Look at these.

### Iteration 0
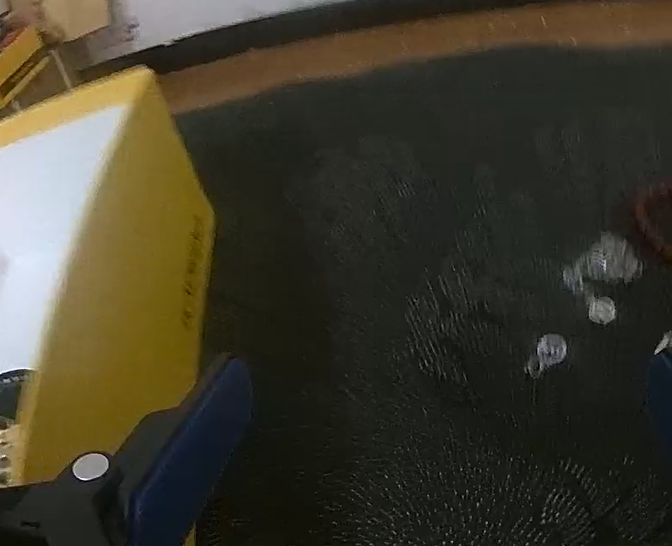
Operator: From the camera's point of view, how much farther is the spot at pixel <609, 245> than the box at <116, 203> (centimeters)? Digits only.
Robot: 4.9
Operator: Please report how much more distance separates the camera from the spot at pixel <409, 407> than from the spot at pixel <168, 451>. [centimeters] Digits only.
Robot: 14.2
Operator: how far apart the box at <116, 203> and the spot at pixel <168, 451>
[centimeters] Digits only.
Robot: 14.5

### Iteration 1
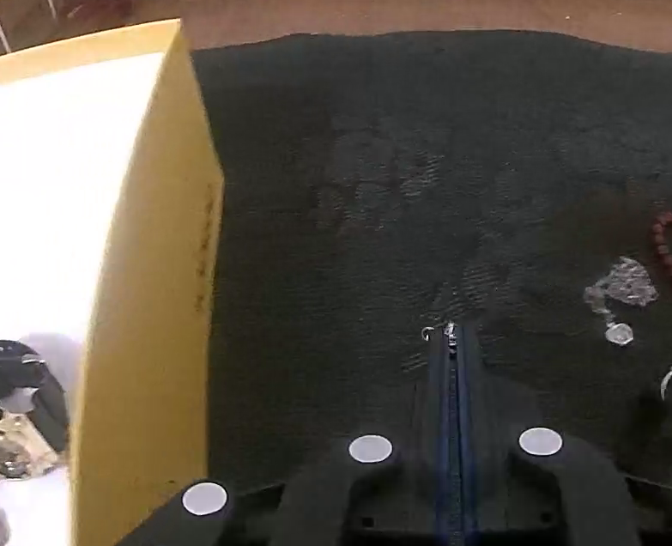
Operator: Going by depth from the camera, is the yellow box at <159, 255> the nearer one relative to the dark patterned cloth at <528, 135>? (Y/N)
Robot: Y
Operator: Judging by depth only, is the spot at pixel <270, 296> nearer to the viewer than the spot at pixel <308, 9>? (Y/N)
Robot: Y
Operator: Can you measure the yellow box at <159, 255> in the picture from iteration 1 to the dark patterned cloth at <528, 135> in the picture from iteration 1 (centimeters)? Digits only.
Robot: 23.8
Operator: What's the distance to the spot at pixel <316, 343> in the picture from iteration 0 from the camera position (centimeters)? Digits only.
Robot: 25.8

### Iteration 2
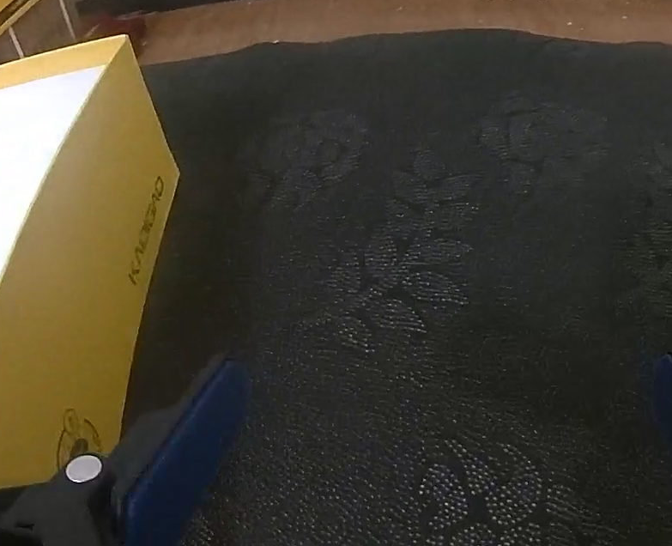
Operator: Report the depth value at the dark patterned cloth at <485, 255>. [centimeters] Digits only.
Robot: 27.3
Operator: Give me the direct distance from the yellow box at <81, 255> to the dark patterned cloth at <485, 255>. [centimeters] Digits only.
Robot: 20.2
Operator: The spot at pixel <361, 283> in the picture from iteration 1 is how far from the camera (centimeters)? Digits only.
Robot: 26.0
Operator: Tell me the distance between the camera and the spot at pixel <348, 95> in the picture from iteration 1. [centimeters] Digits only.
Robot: 34.4
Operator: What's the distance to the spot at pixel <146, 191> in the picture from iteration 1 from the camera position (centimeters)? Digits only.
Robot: 17.7
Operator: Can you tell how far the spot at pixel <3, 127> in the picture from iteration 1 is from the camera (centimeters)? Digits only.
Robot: 25.8
